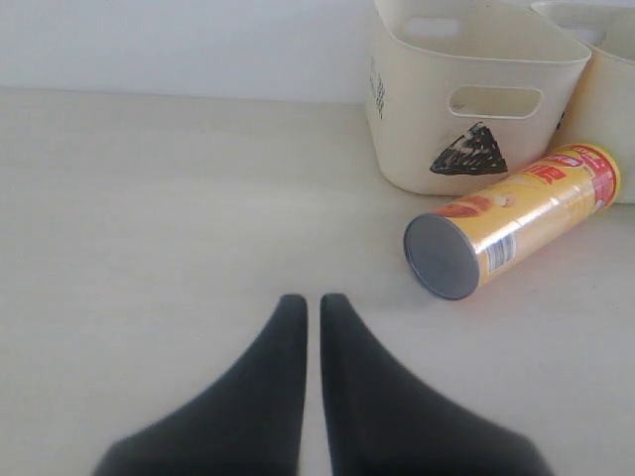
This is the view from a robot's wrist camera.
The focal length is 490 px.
the spot at (115, 433) camera distance:
0.271 m
farther from viewpoint the spot at (420, 265) vs the spot at (37, 374):
the spot at (420, 265)
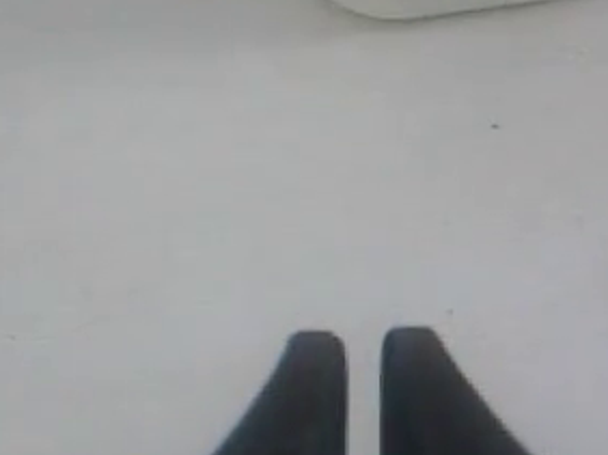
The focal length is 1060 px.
the spot at (430, 48) camera distance:
0.446 m
farther from viewpoint the spot at (581, 98) vs the spot at (242, 449):
the spot at (581, 98)
